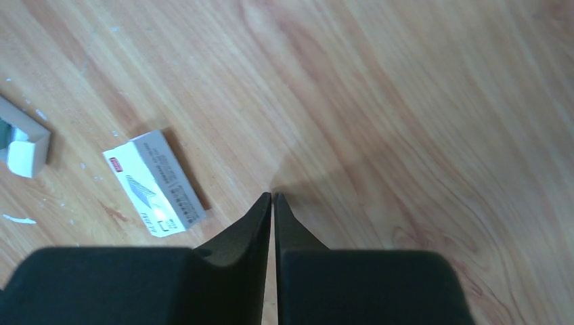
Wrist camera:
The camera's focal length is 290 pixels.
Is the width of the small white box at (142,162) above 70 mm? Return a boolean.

false

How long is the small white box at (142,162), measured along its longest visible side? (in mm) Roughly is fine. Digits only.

54

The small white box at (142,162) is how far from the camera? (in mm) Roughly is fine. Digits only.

142

